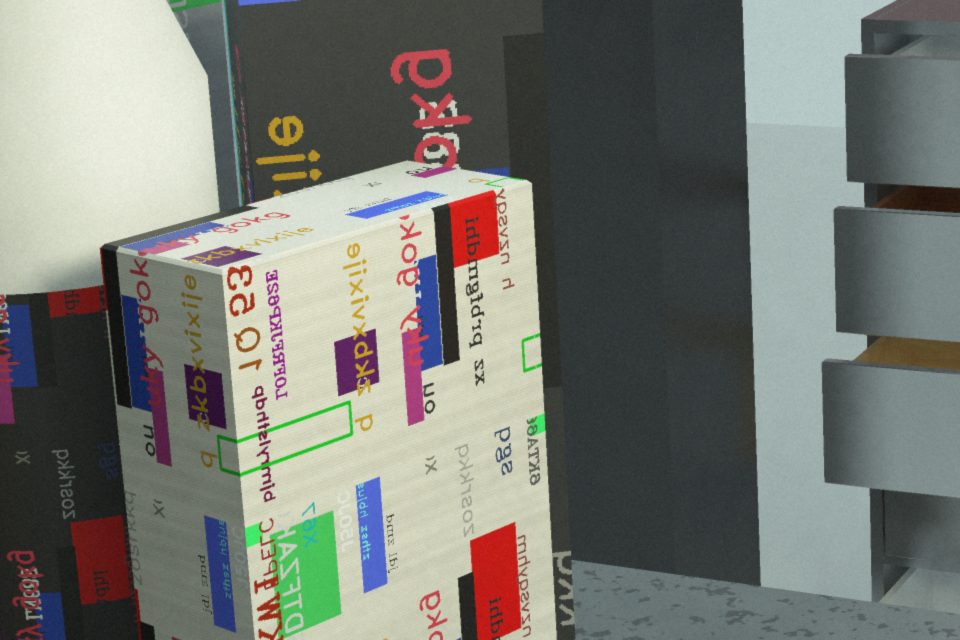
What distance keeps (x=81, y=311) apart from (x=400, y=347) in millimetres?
69

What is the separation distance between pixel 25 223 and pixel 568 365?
179.0cm

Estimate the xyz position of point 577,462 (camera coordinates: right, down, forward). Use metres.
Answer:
(0.087, 0.128, 2.354)

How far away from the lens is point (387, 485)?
55.0 cm

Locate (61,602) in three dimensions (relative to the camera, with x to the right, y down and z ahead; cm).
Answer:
(-9.1, 6.2, 57.3)

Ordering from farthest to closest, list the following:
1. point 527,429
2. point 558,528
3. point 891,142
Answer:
point 891,142 → point 558,528 → point 527,429

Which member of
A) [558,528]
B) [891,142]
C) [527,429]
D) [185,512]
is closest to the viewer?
[185,512]

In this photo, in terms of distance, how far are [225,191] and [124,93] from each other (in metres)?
0.187

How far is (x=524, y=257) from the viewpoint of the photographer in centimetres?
56.9

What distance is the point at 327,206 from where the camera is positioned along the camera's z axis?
554 mm

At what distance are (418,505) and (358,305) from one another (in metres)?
0.049

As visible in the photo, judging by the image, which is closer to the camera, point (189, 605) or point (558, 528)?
point (189, 605)

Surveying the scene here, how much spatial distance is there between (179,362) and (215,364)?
0.011 metres

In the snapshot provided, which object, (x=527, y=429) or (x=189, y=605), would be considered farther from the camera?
(x=527, y=429)

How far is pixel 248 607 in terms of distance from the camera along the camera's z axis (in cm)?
52.8

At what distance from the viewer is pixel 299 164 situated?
2.013 ft

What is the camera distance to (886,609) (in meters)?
0.747

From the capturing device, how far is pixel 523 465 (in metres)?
0.579

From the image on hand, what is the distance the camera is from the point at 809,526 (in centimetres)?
322.7

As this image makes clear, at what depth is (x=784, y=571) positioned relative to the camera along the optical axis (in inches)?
121.69

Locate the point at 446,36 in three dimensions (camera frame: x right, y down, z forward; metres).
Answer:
(-0.008, -0.066, 0.611)

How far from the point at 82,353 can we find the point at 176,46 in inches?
2.75
